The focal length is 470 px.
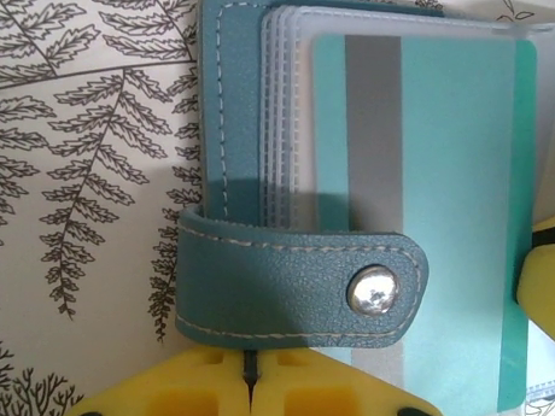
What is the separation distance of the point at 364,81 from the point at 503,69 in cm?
3.6

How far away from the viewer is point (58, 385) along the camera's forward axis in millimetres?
83

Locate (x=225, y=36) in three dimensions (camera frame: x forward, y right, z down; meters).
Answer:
(0.084, -0.010, -0.031)

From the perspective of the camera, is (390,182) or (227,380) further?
(390,182)

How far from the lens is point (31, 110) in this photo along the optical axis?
7.6 cm

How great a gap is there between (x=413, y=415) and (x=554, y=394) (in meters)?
0.10

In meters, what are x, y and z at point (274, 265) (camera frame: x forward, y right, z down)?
(0.079, -0.001, 0.010)

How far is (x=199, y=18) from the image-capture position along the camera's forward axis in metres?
0.08

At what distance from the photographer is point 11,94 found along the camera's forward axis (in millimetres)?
74

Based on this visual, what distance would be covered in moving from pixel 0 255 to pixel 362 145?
6.9cm

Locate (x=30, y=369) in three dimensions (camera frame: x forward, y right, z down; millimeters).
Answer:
(81, -44, 29)

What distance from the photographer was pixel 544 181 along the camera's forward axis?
0.13m

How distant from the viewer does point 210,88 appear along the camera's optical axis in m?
0.08

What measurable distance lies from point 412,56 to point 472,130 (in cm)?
2.2

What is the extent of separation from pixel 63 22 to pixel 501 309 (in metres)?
0.11

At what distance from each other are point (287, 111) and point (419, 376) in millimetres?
65

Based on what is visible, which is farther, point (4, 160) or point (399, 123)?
point (399, 123)

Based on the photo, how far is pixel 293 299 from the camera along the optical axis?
81 millimetres

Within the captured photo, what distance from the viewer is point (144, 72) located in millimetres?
84

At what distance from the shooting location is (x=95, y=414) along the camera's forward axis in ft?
0.20
